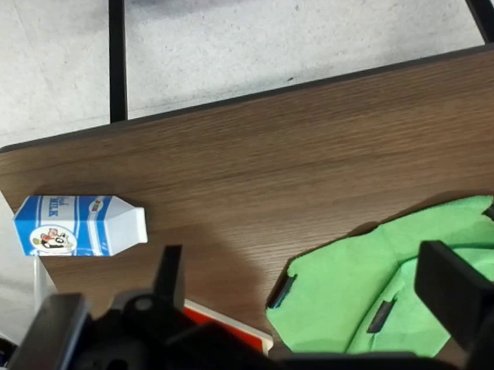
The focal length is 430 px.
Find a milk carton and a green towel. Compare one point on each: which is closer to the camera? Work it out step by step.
Milk carton: at (90, 226), depth ≈ 36.7 cm
Green towel: at (355, 273), depth ≈ 43.8 cm
Comparison: 36.7 < 43.8
Closer: milk carton
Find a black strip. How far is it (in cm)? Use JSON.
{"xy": [489, 22], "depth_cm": 71.9}
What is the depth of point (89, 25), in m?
1.033
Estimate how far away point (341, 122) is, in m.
0.355
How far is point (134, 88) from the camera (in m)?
1.082
